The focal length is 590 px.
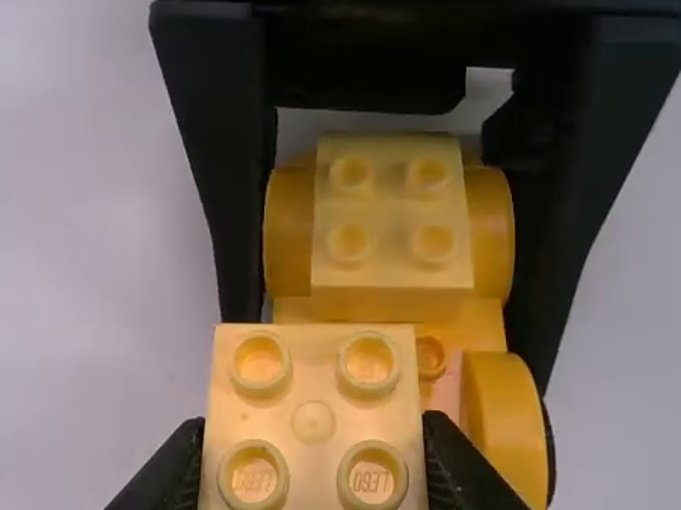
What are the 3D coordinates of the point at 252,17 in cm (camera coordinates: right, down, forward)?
(-1.6, -4.4, 10.7)

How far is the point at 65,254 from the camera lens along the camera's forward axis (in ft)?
0.552

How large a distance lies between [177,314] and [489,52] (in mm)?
102

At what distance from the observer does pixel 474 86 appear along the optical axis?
0.193 metres

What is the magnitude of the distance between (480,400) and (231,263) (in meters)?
0.056

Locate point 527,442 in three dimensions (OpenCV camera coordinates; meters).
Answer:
(0.033, 0.033, 0.107)

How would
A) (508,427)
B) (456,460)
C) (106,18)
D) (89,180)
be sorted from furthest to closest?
(106,18), (89,180), (508,427), (456,460)

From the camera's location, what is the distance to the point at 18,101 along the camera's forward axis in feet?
0.652

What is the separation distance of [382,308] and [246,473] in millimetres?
46

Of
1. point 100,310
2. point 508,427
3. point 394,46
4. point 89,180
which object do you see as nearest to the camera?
point 508,427

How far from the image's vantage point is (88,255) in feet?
0.550

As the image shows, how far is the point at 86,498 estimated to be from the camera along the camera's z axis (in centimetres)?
13.6

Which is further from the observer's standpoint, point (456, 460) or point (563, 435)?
point (563, 435)

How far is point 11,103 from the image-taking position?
19.8 cm

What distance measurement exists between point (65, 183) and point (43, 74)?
0.053m

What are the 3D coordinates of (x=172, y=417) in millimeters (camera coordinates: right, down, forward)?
(-41, 40, 145)

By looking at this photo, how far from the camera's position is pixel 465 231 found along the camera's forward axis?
12.1 centimetres

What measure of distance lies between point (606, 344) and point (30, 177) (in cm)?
17.4

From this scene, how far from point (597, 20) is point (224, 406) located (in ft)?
0.312

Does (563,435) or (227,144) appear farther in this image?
(563,435)

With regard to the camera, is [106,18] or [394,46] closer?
[394,46]

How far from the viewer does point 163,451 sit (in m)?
0.079

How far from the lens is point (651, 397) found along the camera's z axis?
0.143 metres
